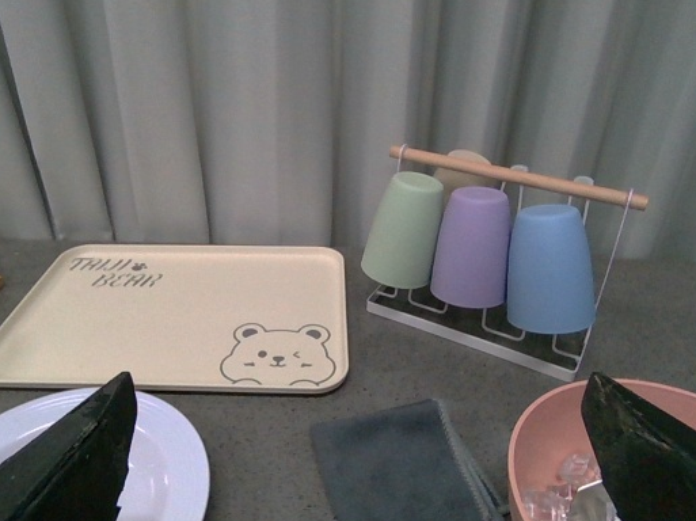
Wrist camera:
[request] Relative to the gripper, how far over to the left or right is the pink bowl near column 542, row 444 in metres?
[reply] Right by 0.164 m.
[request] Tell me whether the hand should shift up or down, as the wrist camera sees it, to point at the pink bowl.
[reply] Down.
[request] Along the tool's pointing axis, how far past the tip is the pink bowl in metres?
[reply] 0.195 m.
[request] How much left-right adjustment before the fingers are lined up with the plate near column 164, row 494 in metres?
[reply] Left by 0.112 m.
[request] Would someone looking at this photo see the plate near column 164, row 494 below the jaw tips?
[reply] Yes.
